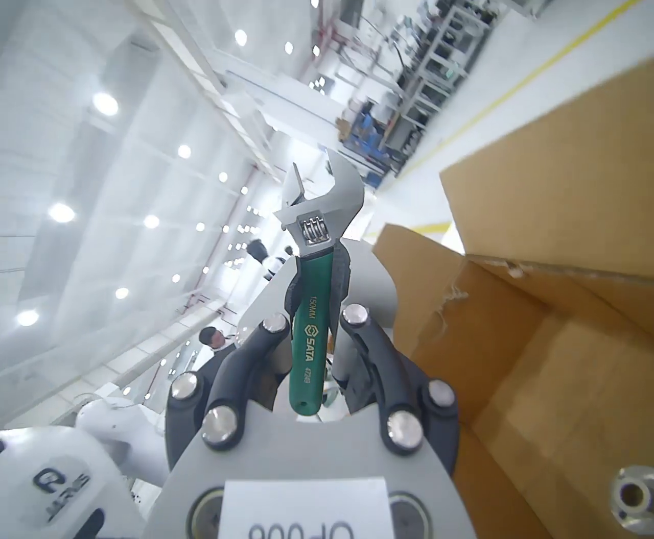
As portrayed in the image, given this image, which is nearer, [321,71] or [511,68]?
[511,68]

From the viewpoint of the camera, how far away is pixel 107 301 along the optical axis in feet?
16.143

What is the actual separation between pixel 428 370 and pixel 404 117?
5772 millimetres

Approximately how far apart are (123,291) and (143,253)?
912 mm

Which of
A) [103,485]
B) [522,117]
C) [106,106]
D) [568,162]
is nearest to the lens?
[568,162]

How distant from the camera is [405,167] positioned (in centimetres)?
499.4

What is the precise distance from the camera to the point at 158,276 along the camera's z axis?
607.6 cm

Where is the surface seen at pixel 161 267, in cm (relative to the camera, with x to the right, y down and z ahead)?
(-379.4, 9.0, 600.9)

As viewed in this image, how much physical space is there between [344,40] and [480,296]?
770.3 centimetres

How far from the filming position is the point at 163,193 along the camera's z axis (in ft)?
16.498

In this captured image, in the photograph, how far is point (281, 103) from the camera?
574.0cm

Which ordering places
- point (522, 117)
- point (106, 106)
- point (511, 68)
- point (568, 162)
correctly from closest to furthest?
point (568, 162) → point (522, 117) → point (511, 68) → point (106, 106)

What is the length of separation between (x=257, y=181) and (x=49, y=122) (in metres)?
5.481

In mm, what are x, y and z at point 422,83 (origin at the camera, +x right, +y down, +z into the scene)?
(1955, -3285, 4255)

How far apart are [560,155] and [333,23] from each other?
7.967 m

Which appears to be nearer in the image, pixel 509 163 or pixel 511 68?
pixel 509 163

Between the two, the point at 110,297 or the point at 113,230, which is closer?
the point at 113,230

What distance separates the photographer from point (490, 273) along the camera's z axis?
0.333 m

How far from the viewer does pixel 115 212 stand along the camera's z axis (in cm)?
422.7

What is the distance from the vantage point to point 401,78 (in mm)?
4670

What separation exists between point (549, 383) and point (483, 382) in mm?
84

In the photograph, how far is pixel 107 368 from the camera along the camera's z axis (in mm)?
5434

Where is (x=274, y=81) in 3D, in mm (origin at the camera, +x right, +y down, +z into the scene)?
(-949, -4201, 5483)
